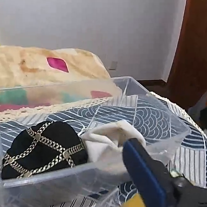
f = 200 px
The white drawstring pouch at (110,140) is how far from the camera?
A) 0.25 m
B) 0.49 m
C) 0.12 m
A) 0.25 m
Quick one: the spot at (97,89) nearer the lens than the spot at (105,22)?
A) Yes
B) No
A) Yes
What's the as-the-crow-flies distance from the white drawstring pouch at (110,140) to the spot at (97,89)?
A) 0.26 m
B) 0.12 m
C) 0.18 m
B) 0.12 m
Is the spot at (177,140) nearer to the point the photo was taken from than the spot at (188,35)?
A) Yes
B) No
A) Yes
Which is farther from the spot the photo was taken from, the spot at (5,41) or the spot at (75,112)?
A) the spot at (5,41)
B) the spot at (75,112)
A) the spot at (5,41)
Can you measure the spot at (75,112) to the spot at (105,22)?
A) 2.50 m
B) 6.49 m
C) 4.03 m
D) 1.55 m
D) 1.55 m
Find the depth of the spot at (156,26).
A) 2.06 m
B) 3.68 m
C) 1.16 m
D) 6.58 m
A) 2.06 m
